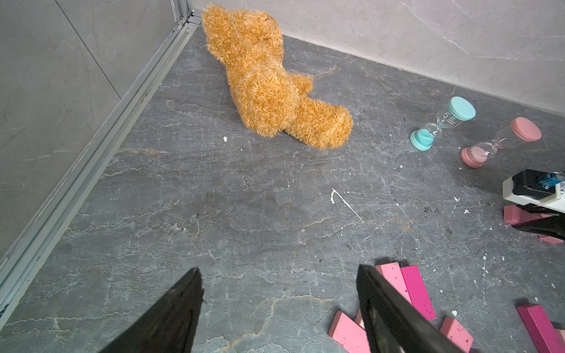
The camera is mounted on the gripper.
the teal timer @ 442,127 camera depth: 14.1 inches
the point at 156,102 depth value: 14.1 inches
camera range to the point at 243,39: 12.4 inches
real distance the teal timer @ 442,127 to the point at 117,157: 21.7 inches
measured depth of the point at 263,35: 13.2 inches
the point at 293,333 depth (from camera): 9.4 inches
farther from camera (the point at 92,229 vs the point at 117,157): the point at 117,157
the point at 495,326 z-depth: 10.8 inches
